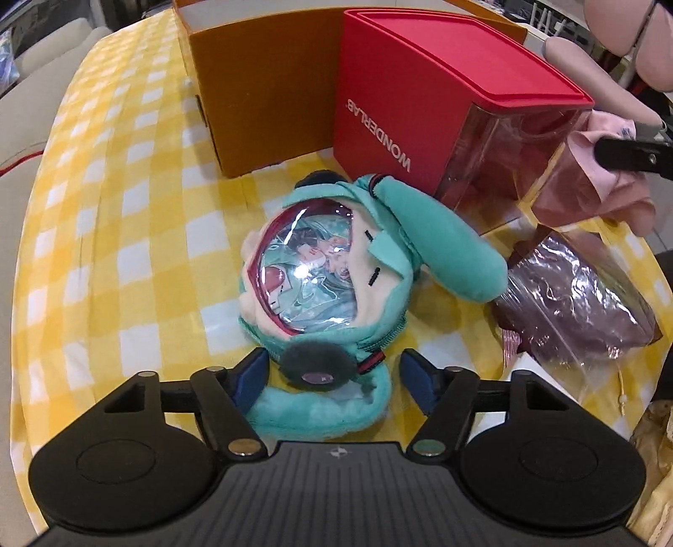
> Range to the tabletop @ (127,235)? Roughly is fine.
188 mm
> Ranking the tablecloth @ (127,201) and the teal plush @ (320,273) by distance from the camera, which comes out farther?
the tablecloth
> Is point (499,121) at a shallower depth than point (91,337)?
yes
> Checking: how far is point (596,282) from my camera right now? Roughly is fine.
146 mm
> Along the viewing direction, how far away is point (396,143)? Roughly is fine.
153 mm
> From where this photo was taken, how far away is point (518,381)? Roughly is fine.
81 mm
